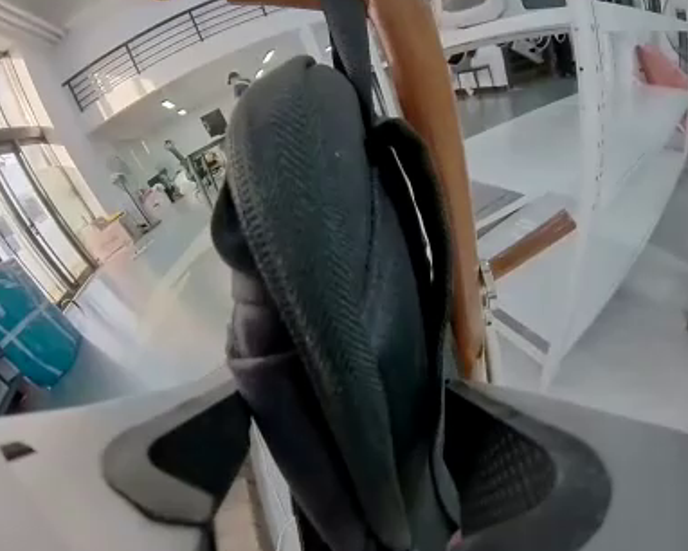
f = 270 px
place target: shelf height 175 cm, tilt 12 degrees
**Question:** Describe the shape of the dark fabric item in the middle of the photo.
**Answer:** It is long and upright with a rounded top.

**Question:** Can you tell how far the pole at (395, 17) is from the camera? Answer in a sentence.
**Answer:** Relative to the camera, the pole at (395, 17) sits at a depth of 0.10 m.

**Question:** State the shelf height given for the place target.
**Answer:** The shelf height is 175 cm.

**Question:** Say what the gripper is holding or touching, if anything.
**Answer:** A black fabric item, which looks like a bag or pouch, is between the gripper's fingers.

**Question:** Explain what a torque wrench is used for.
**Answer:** A torque wrench is used to tighten a bolt or nut to a set torque.

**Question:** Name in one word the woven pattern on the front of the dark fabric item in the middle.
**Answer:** Herringbone

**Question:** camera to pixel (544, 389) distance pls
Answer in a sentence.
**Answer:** From the lens, pixel (544, 389) is about 0.78 m away.

